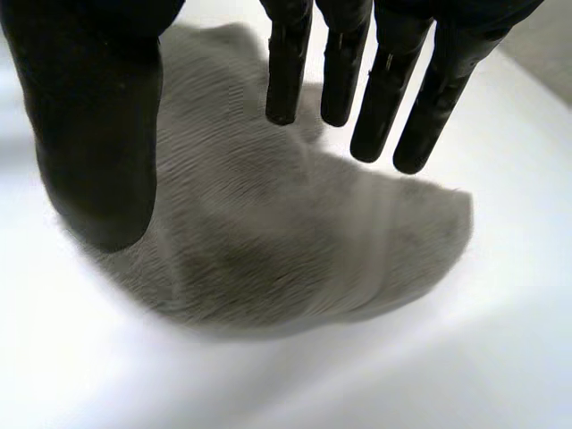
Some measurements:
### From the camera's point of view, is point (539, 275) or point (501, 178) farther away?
point (501, 178)

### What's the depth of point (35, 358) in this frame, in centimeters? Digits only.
20.8

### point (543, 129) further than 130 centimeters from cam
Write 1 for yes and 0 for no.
0

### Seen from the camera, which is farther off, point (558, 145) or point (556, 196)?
point (558, 145)

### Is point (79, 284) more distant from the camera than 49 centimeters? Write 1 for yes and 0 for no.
0

